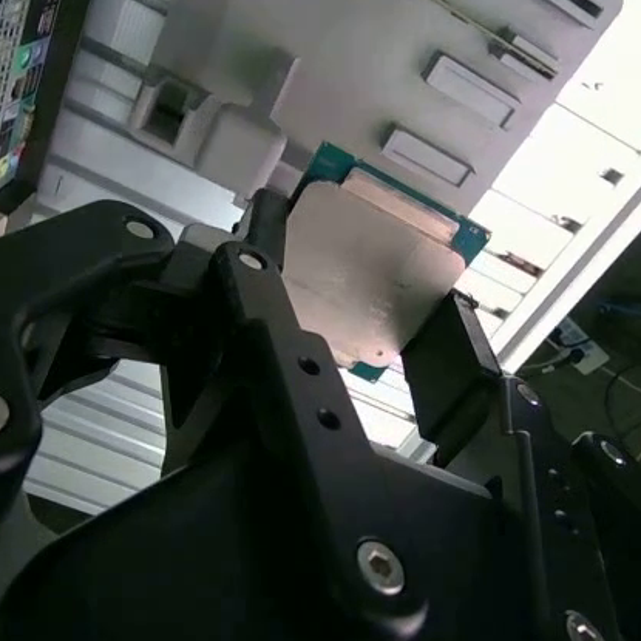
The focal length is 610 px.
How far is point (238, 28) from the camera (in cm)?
34.3
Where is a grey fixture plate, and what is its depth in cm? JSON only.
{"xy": [335, 37], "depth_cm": 34.3}
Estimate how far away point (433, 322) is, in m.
0.149
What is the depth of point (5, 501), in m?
0.061
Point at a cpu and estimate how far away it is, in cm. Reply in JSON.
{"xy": [371, 274], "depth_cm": 14.3}
